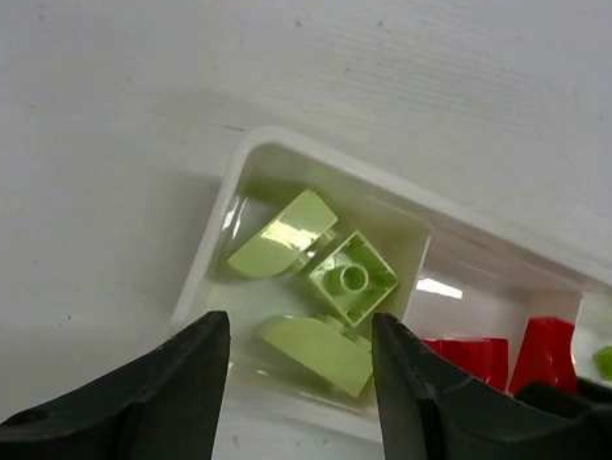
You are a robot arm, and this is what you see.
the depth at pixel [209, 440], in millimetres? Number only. 121
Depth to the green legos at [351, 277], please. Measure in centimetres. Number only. 23.0
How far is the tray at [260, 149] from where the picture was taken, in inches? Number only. 7.7
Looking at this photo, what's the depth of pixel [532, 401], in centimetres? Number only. 18.1
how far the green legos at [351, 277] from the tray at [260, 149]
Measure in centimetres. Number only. 7.3
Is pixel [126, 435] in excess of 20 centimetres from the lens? No.
